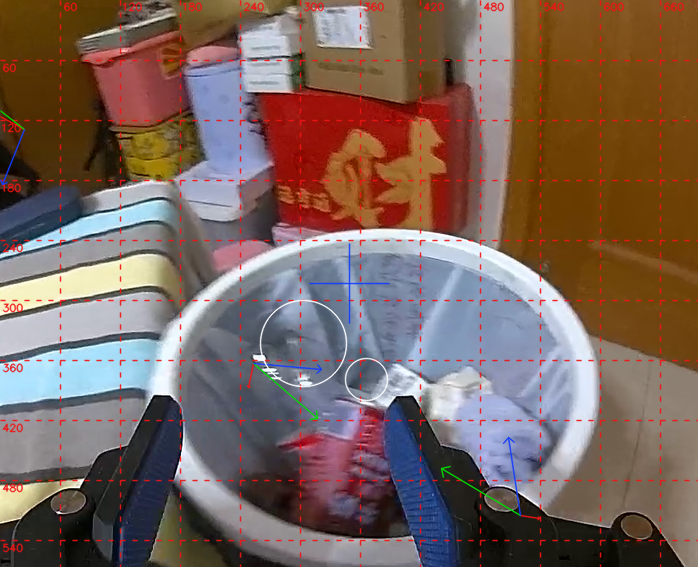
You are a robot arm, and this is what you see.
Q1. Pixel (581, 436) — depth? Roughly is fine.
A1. Around 193 millimetres

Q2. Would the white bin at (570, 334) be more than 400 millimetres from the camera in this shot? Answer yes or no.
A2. No

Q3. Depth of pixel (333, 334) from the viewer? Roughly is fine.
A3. Around 371 millimetres

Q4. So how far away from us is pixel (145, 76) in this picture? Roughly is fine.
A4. Around 917 millimetres

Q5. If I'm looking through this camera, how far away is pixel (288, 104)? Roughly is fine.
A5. Around 881 millimetres

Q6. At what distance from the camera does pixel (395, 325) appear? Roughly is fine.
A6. Around 375 millimetres

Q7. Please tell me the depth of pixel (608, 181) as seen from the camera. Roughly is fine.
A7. Around 770 millimetres

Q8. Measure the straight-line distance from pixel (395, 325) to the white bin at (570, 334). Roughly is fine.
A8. Around 155 millimetres

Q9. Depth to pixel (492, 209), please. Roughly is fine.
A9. Around 972 millimetres

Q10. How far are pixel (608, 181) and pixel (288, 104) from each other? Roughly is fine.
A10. Around 622 millimetres

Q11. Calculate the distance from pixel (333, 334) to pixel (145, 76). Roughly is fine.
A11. Around 852 millimetres

